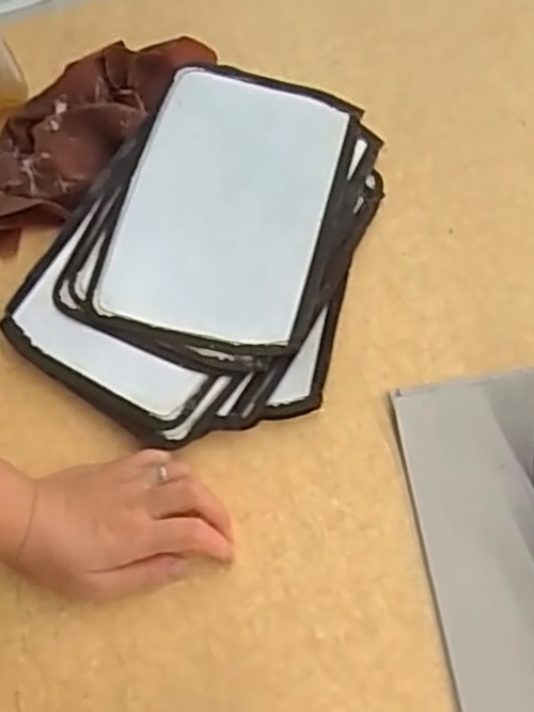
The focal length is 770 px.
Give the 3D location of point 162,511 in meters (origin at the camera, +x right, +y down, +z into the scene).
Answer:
(-0.061, 0.092, 0.475)

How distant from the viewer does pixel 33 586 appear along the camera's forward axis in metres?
0.492

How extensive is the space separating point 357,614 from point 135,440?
0.179 m

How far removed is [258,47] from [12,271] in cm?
25.7

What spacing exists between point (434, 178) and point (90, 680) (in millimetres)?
406

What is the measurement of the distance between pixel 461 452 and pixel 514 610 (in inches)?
3.86

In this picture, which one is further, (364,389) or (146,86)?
(146,86)

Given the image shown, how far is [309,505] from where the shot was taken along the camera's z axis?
1.653ft

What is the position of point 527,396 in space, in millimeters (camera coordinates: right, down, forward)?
(169, 25, 494)

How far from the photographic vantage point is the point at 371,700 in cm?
46.5

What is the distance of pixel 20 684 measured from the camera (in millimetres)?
478

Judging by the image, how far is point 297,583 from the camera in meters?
0.490

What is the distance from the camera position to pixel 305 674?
1.552 feet

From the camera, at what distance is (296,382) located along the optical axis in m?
0.515

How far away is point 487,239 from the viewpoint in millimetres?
549

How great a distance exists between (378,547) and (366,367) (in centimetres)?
11.9

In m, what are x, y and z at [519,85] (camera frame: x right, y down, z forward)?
(0.196, -0.210, 0.576)

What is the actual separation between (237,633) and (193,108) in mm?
372

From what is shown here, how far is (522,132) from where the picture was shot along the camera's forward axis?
0.571 meters
